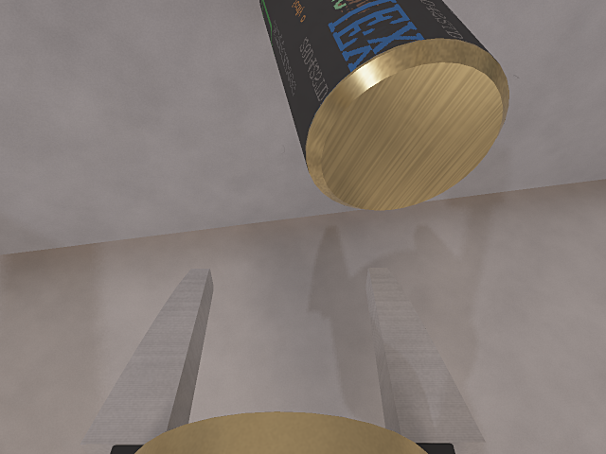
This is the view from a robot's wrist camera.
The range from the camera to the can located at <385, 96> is 117 mm.
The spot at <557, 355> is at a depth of 307 mm.
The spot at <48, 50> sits 207 mm from the camera.
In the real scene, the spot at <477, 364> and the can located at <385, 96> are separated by 248 mm, point to point.
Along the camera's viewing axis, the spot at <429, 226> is 380 mm out.
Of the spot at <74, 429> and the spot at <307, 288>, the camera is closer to the spot at <74, 429>.
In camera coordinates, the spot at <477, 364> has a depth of 300 mm.
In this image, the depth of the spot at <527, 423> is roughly 277 mm.
